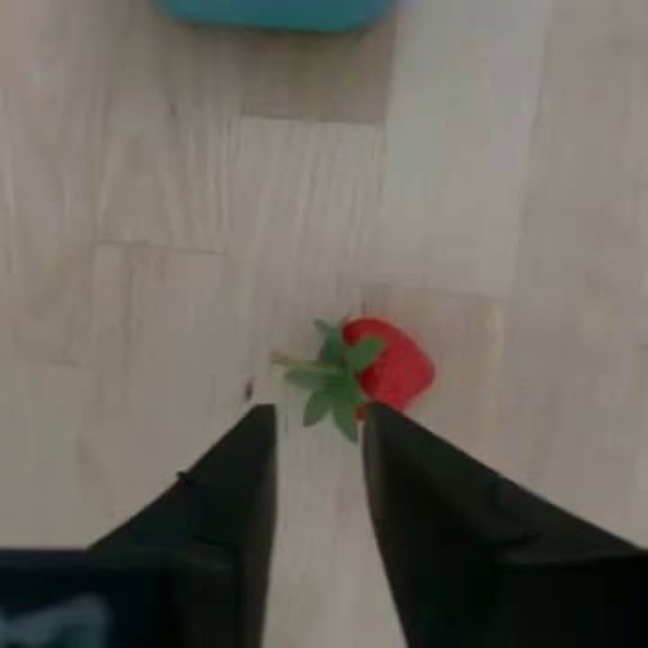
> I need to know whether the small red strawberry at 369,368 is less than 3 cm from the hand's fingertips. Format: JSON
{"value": false}
